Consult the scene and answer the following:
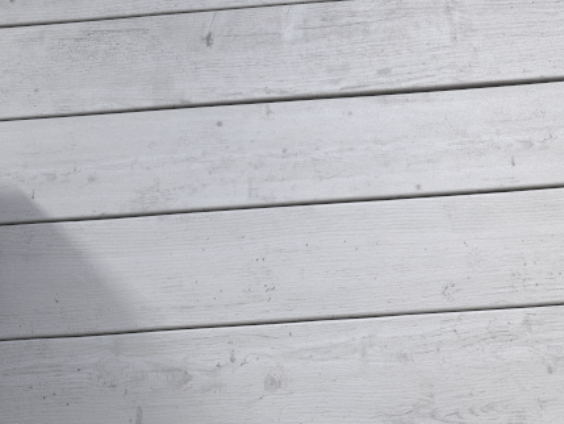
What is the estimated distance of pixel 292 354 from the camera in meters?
1.49

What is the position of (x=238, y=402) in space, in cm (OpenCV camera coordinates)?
(-5, 24, 146)

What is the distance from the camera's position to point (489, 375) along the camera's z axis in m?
1.48

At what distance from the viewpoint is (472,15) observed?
1758 mm

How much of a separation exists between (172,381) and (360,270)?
11.4 inches

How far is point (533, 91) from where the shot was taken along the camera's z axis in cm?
169

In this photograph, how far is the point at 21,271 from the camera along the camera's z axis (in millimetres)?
1552

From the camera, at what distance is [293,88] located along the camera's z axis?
169 centimetres

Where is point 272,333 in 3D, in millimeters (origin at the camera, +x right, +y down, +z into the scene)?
(-12, 157, 1509)

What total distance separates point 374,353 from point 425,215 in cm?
21

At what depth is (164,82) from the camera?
170cm

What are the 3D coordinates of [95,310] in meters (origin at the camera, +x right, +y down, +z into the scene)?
(-0.25, 0.13, 1.52)

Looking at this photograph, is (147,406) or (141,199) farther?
(141,199)

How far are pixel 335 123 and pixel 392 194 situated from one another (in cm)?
14

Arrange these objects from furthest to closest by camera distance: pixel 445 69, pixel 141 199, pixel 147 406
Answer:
1. pixel 445 69
2. pixel 141 199
3. pixel 147 406

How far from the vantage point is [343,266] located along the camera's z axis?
156 cm

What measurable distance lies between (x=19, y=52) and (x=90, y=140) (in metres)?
0.20

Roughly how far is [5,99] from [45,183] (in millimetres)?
161

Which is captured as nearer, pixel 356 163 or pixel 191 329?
pixel 191 329

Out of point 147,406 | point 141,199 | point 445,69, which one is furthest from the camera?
point 445,69

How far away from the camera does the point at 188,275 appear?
61.0 inches

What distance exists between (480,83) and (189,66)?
1.38ft

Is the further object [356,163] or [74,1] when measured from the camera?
[74,1]
